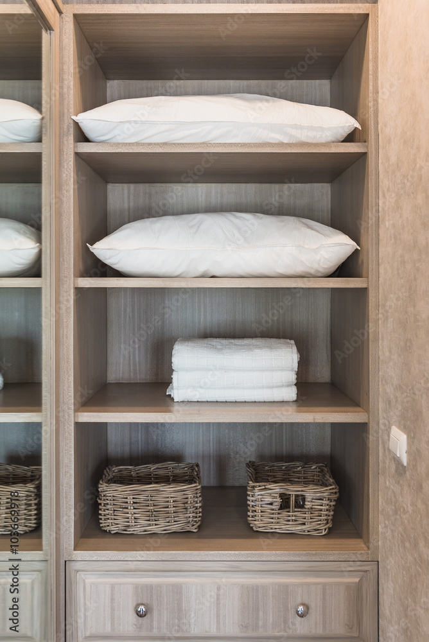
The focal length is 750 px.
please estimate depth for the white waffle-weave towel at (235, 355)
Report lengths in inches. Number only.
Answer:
73.0
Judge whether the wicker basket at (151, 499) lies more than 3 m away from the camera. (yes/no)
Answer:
No
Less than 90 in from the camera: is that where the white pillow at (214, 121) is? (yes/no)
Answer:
Yes
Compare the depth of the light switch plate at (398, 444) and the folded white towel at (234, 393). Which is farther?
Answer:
folded white towel
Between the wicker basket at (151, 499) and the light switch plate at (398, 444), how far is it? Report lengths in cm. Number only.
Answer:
60.4
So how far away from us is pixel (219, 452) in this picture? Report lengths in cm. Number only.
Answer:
209.6
